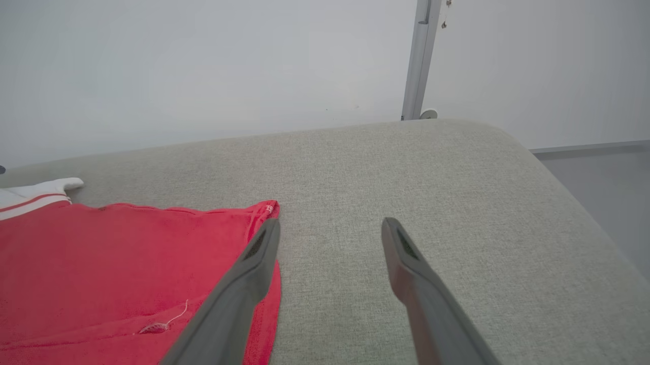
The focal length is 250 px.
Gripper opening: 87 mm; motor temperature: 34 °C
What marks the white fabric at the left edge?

A red stripe

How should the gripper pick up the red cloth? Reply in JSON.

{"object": "red cloth", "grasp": "pinch a raised edge or fold", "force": "gentle", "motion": "lift slowly", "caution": "avoid snagging the loose thread"}

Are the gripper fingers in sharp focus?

No, the gripper fingers look soft and blurry.

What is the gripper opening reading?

87 mm

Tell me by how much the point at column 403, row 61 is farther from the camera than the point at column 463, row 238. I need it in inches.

10.4 inches

